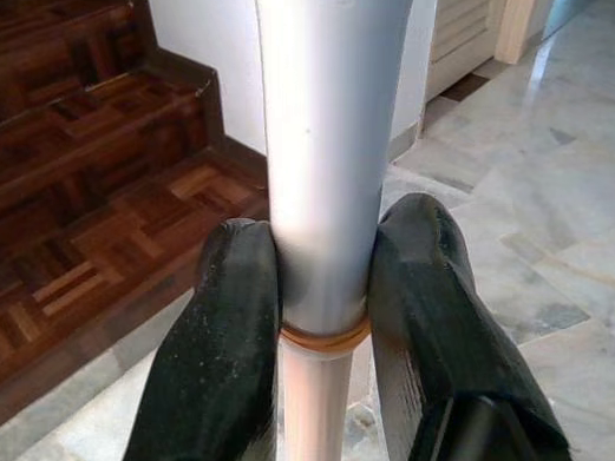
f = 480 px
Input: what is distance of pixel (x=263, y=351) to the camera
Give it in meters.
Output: ~0.064 meters.
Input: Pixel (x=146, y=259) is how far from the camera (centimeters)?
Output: ~91.1 centimeters.
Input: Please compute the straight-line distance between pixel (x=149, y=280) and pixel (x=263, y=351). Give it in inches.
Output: ~34.4 inches.
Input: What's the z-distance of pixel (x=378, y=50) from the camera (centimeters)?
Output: ~6.5 centimeters.
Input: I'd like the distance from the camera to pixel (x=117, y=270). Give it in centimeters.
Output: ~89.4 centimeters.
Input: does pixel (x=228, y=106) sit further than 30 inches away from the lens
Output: Yes.
